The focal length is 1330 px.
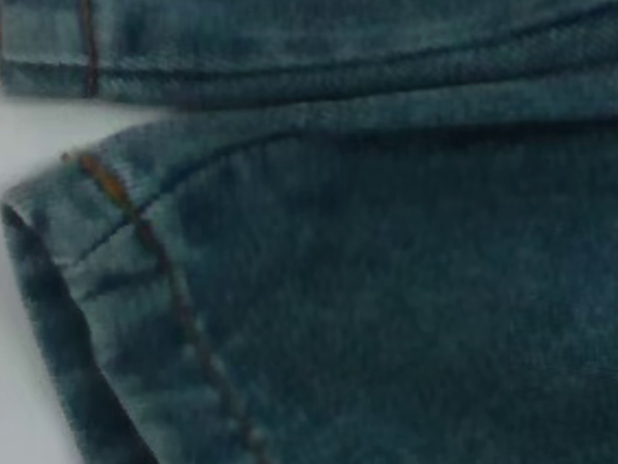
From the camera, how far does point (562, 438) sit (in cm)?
22.3

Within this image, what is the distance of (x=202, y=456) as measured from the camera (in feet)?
0.733

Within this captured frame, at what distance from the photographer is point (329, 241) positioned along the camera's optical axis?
0.743 feet

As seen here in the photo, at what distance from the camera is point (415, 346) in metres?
0.222

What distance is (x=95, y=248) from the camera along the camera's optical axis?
22.3 centimetres

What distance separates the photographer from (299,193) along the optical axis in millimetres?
228

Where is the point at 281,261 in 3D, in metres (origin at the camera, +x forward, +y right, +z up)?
(0.226, -0.005, -0.005)

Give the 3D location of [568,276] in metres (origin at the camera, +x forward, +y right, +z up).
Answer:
(0.226, 0.044, -0.008)

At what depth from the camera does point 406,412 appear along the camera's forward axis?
225 mm

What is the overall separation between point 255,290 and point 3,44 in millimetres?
61

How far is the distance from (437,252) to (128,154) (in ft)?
0.178

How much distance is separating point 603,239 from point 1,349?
0.347ft

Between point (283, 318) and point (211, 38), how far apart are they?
0.052 metres

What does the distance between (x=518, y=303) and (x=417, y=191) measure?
2.6 cm

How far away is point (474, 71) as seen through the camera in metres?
0.226

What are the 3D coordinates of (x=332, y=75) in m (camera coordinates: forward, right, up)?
(0.231, 0.004, 0.027)

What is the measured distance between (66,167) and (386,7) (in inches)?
2.48

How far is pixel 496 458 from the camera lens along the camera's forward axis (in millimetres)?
224
